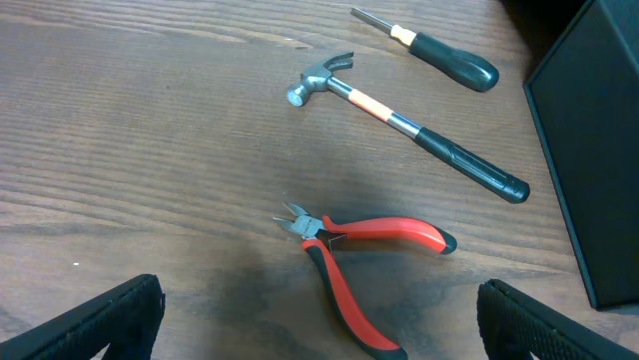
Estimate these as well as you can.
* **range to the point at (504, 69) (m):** 0.280
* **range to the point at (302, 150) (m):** 0.233
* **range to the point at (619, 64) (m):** 0.181
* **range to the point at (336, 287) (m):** 0.174
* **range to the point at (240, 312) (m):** 0.179
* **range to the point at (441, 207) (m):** 0.213
